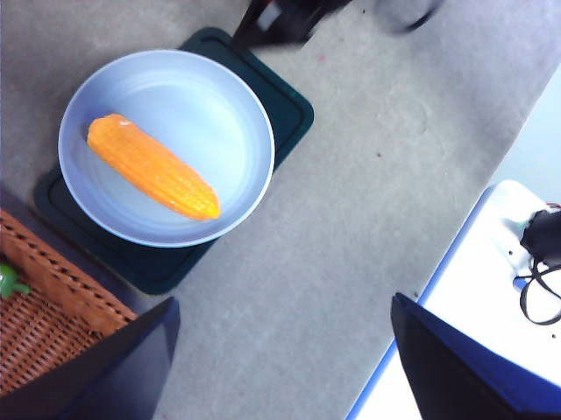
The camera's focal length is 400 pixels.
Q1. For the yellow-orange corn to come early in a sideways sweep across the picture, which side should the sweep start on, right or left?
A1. left

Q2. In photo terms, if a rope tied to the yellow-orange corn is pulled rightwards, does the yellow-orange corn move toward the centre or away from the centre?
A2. toward the centre

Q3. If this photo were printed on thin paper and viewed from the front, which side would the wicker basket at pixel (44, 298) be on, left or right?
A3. left

